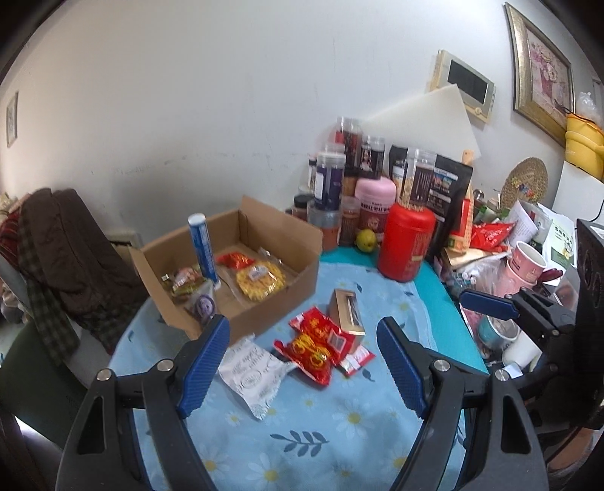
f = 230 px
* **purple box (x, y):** no purple box visible
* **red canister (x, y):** x=406, y=245
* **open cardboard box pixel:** x=264, y=306
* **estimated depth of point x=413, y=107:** 480 mm
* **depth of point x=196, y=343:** 85 mm
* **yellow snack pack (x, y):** x=261, y=279
